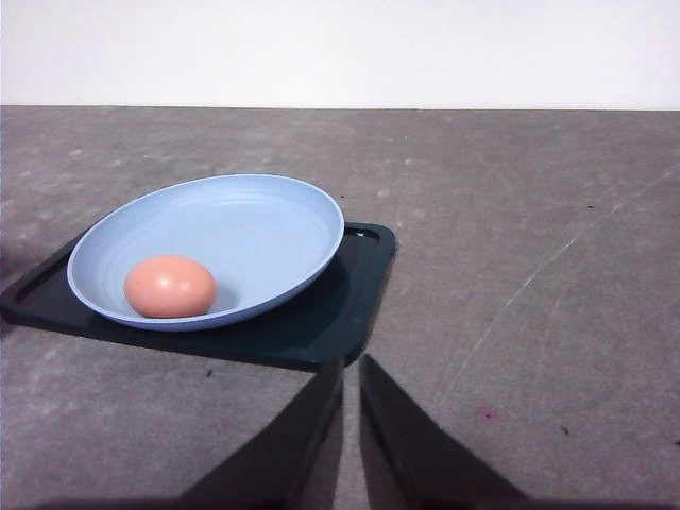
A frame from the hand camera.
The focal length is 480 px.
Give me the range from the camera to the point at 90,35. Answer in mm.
733

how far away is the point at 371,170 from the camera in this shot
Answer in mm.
524

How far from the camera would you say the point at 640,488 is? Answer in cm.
21.5

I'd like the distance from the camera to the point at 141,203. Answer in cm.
41.0

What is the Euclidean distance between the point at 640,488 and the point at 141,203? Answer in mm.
392

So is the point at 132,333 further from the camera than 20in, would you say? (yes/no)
no

